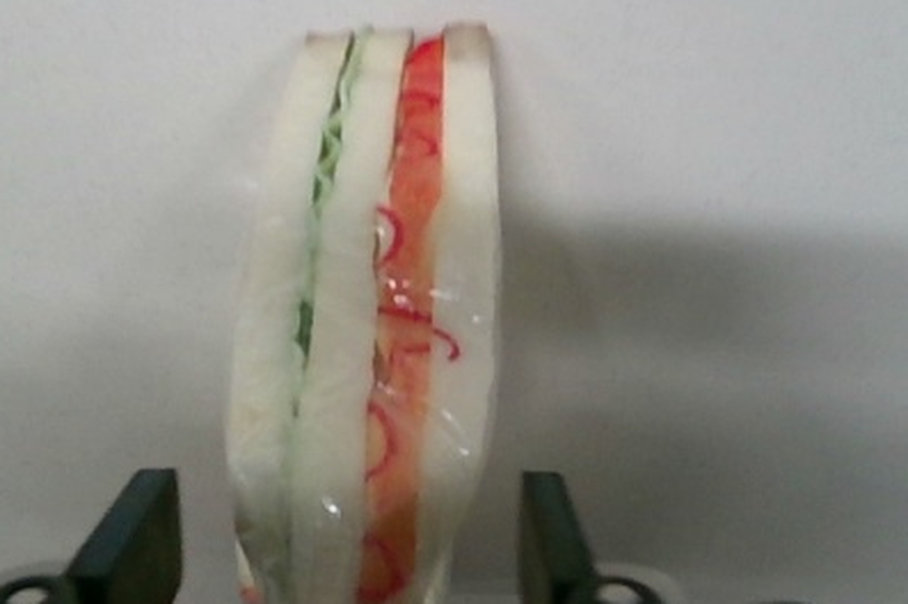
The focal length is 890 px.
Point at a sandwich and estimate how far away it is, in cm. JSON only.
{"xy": [371, 323], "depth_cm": 17.0}
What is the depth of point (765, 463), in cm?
23.9
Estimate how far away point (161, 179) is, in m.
0.234
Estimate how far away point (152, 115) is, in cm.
23.1
